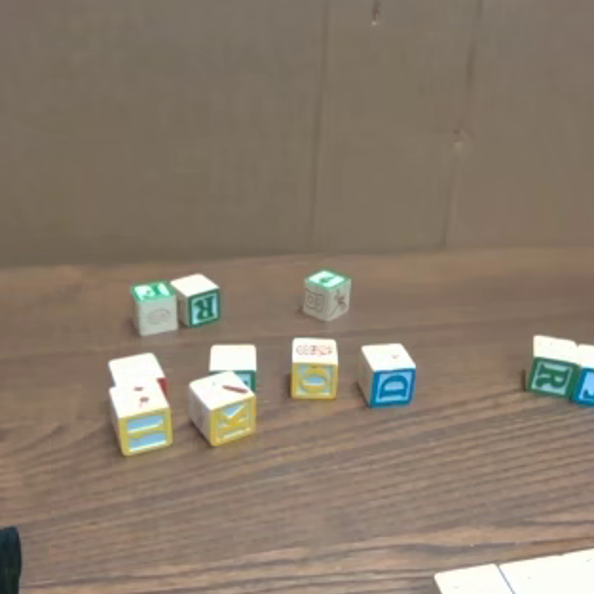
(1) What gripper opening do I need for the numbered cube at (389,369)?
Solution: 3.6 centimeters.
